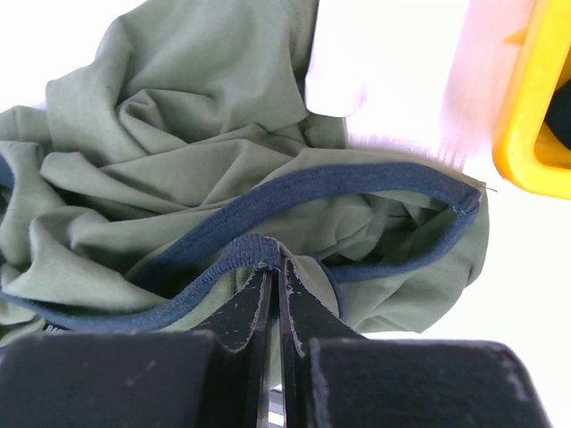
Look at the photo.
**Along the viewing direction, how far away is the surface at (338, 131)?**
19.9 cm.

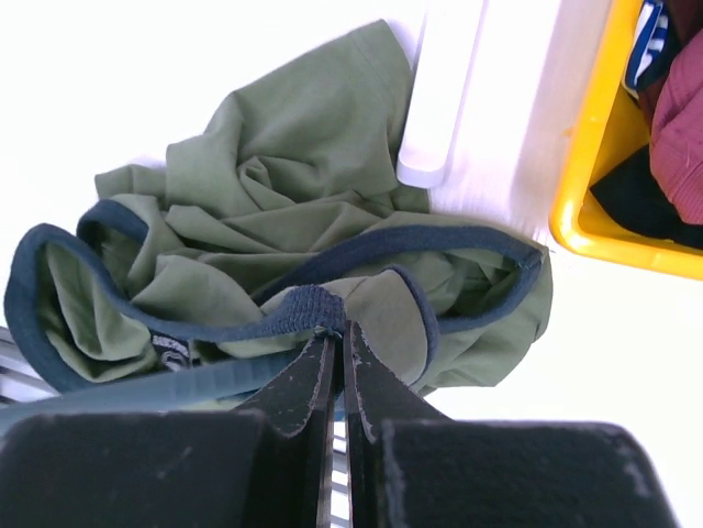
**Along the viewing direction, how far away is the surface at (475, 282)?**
27.3 cm.

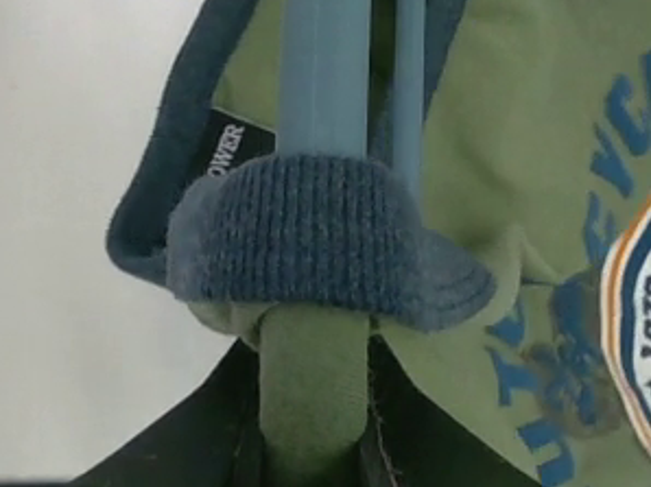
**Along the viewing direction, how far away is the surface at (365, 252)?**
10.2 cm.

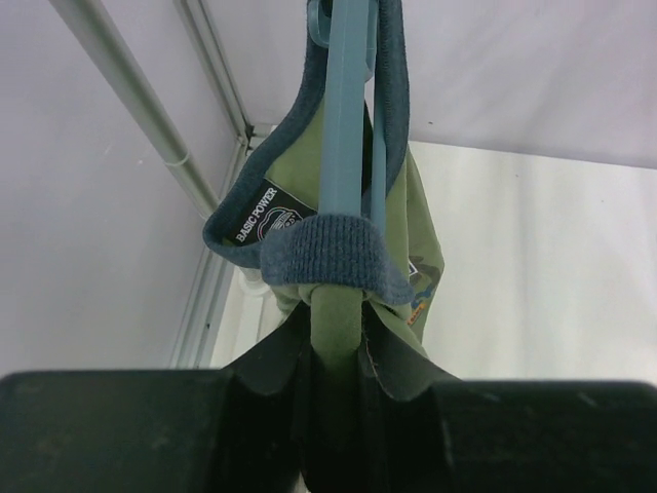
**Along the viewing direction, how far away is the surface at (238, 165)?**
73.3 cm.

